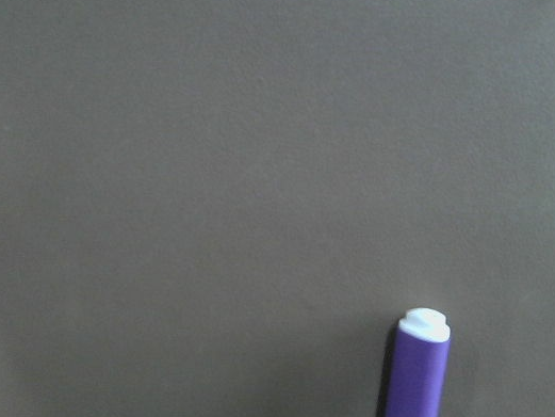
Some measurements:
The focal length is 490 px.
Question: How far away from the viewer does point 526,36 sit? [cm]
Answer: About 14.6 cm

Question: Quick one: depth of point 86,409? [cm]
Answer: About 16.0 cm

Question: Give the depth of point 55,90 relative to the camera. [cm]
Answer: About 14.8 cm

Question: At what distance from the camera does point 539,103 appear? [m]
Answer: About 0.148 m

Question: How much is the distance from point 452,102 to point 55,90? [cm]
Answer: About 11.9 cm

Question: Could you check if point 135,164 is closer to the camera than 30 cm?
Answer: Yep

